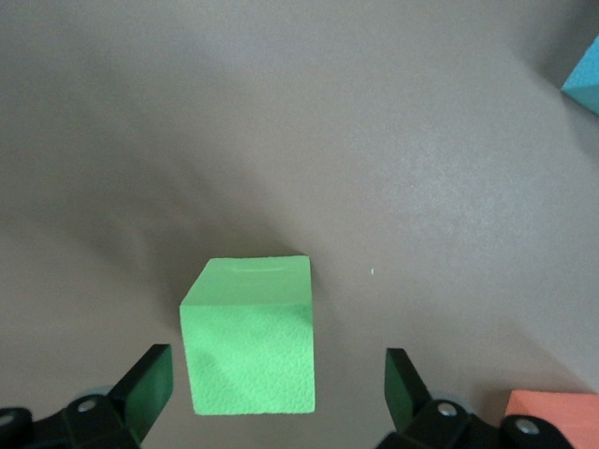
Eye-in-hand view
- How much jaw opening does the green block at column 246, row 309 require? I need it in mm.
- approx. 57 mm
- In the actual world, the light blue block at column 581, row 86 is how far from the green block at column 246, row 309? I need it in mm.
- approx. 199 mm
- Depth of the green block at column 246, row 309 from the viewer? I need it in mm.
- approx. 157 mm
